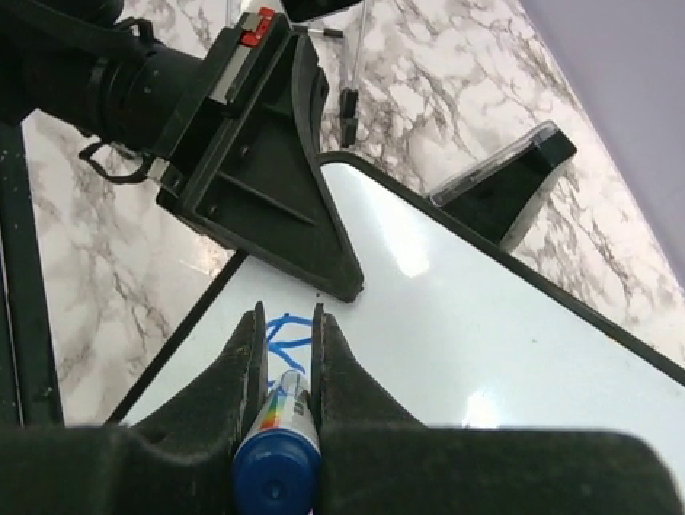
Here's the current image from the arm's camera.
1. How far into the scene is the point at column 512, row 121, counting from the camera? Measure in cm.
It's roughly 76.3 centimeters from the lens.
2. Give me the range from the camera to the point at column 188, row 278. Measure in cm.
Approximately 57.3 centimeters.
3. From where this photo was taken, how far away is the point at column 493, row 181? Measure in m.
Approximately 0.522 meters.
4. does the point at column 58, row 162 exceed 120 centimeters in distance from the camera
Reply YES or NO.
NO
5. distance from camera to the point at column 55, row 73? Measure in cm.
26.7 centimeters from the camera.
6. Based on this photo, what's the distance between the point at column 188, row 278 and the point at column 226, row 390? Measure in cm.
Straight line: 50.2 centimeters.
